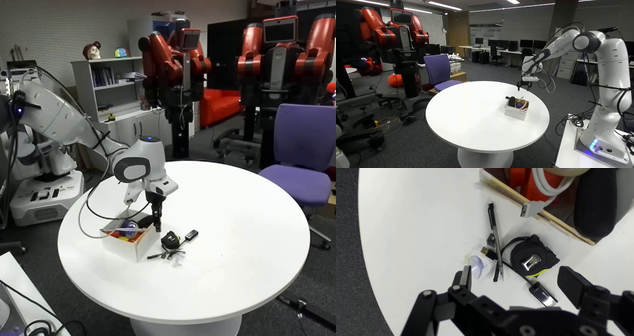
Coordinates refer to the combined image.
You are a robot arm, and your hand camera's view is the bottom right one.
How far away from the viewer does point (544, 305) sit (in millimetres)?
356

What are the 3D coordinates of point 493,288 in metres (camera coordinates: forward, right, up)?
(0.343, 0.023, -0.079)

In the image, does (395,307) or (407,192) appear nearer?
(407,192)

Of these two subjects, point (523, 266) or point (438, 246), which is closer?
point (523, 266)

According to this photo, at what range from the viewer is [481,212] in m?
0.288

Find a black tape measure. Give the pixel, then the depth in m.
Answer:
(530,257), 0.282 m

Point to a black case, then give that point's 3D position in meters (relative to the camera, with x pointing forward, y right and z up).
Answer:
[595, 203], at (0.189, 0.134, 0.058)

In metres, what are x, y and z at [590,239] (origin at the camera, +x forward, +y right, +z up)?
(0.206, 0.139, 0.016)

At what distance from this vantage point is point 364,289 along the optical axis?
1.200 m

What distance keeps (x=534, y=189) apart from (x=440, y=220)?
0.168 metres

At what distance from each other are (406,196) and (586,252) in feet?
1.163

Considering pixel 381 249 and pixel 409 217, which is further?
pixel 381 249

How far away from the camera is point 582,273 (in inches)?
13.03

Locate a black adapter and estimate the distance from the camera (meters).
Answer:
(543, 295), 0.332 meters

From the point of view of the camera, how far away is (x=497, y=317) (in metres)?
0.081

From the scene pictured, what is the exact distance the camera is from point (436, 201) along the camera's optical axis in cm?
28.2

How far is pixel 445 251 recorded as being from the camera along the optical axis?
0.313 m

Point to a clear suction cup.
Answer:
(475,266)

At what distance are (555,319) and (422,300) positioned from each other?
0.257 ft

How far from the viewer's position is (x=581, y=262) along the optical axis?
32.2 cm

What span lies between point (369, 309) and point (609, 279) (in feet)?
5.034

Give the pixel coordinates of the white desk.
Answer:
(417, 238)

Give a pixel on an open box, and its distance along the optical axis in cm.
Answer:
(573, 231), 20.2 cm
